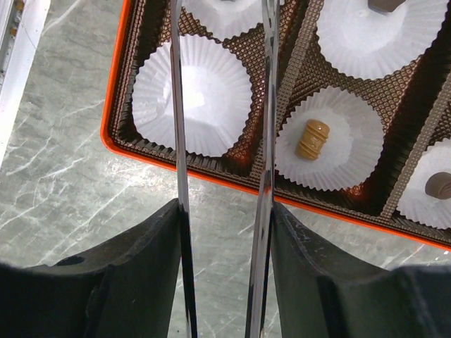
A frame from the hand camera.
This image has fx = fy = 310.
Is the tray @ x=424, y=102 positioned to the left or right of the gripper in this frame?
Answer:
right
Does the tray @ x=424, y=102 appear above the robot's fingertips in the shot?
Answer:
yes
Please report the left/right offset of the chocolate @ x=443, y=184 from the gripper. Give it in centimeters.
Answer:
right 17.7 centimetres
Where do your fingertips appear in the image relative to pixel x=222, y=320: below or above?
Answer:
above
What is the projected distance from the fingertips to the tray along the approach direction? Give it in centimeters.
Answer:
~9.1 centimetres
